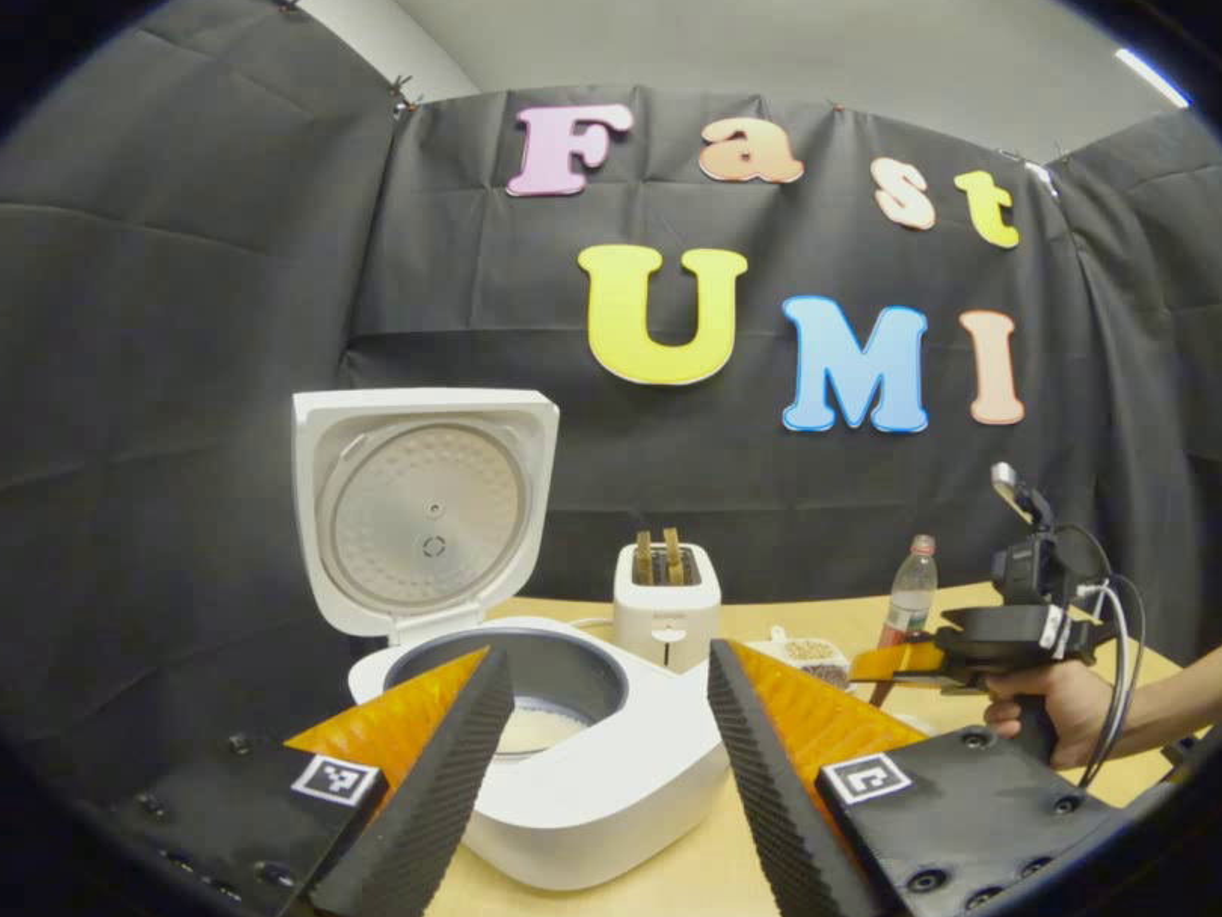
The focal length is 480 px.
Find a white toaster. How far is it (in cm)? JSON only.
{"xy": [667, 604], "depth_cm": 52.3}
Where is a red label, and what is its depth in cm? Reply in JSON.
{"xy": [904, 622], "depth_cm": 50.9}
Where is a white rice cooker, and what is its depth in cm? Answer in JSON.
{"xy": [604, 800], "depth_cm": 19.1}
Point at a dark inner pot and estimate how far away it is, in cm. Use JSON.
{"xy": [543, 717], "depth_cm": 46.0}
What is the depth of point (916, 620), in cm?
50.2
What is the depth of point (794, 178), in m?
0.828
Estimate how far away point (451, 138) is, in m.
0.859
